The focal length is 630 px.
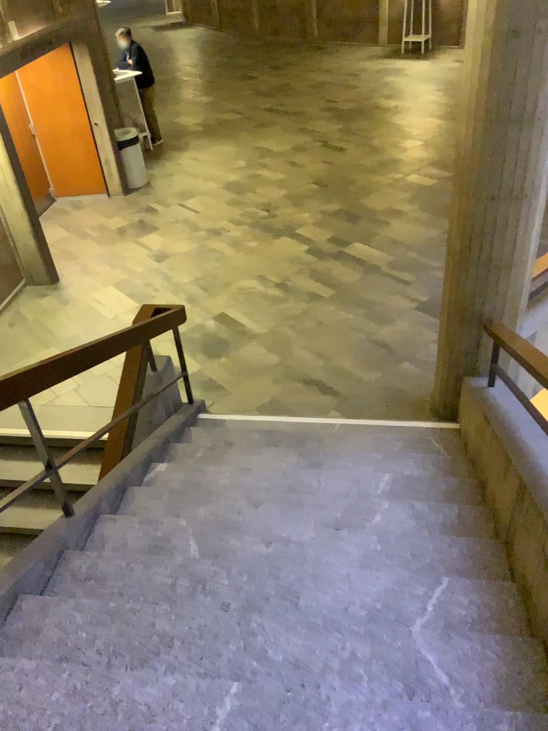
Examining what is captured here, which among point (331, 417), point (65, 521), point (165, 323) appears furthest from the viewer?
point (331, 417)

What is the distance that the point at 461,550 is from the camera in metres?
2.79

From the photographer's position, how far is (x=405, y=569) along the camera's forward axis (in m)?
2.64

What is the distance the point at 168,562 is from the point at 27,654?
0.70 metres

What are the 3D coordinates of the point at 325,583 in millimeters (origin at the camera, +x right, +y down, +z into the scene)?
(208, 880, 2551)

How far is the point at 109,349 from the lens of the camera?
3.17 m

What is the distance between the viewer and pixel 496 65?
3.24 meters

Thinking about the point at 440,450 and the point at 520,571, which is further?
the point at 440,450

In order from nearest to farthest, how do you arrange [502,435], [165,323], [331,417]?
[502,435] < [165,323] < [331,417]

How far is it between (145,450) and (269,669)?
2052 millimetres

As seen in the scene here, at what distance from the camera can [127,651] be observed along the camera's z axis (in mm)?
2160

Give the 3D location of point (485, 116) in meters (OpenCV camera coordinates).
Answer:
(1.14, -1.35, 3.38)

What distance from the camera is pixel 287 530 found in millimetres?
3014

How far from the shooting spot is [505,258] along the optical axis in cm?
369

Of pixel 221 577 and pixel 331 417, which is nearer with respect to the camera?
pixel 221 577

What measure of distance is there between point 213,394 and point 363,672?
3.03 metres

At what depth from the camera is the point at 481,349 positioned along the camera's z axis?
4096 millimetres

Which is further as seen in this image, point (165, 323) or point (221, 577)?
point (165, 323)

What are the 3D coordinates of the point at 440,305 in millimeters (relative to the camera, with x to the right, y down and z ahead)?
(1110, -399, 4180)

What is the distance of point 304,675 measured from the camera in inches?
80.0

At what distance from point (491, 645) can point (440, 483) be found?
1412mm

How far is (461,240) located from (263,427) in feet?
6.02

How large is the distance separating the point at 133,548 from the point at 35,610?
1.75 feet
